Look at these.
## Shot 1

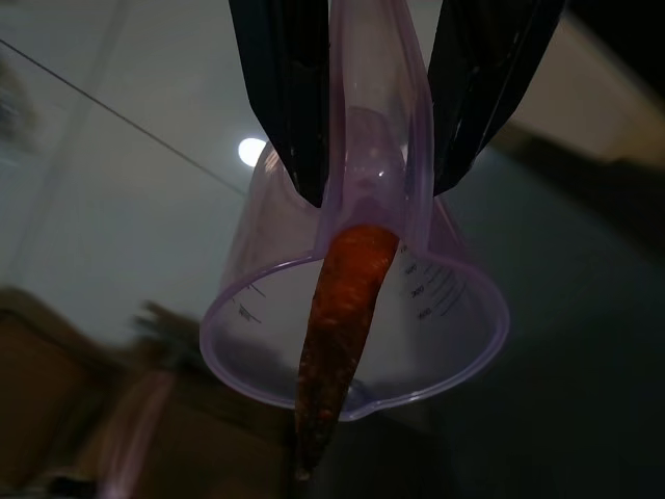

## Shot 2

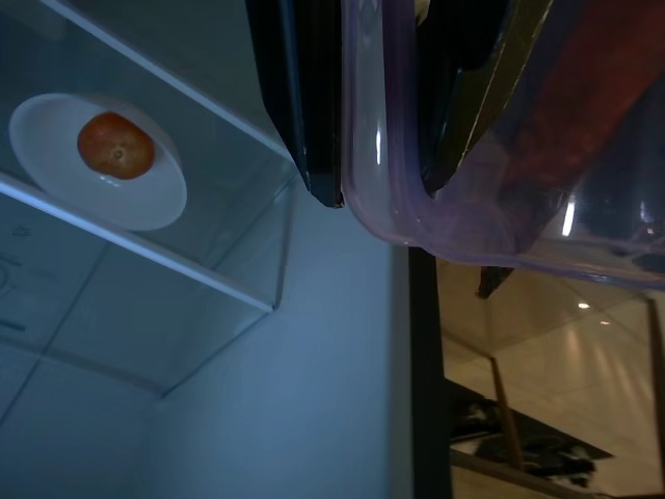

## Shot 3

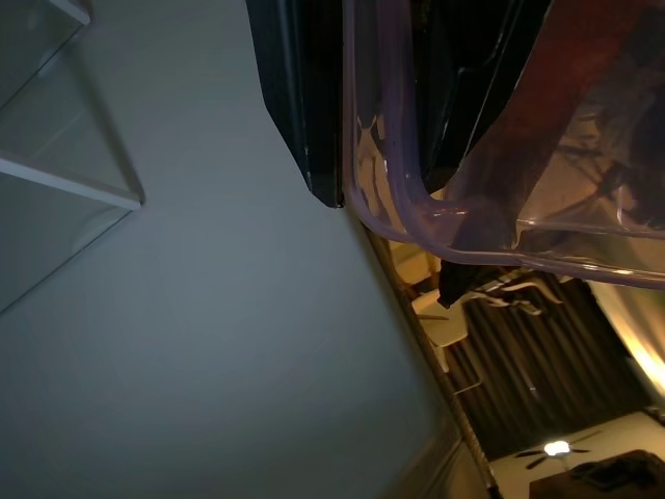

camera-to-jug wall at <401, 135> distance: 8.3 cm
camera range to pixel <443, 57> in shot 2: 6.8 cm
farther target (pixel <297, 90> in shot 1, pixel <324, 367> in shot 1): pixel <324, 367> in shot 1
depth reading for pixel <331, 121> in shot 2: 7.4 cm
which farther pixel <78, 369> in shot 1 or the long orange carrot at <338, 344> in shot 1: pixel <78, 369> in shot 1
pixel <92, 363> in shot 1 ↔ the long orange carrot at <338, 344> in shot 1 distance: 88.2 cm
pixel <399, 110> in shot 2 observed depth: 7.9 cm
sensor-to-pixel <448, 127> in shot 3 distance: 7.4 cm
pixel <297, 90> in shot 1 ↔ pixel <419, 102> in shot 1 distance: 2.8 cm
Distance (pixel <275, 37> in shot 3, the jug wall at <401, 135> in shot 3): 3.3 cm
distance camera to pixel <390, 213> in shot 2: 9.5 cm
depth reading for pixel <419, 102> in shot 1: 8.4 cm
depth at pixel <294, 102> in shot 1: 7.2 cm
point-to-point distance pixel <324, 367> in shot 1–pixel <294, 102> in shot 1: 5.7 cm
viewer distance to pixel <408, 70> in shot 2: 7.7 cm
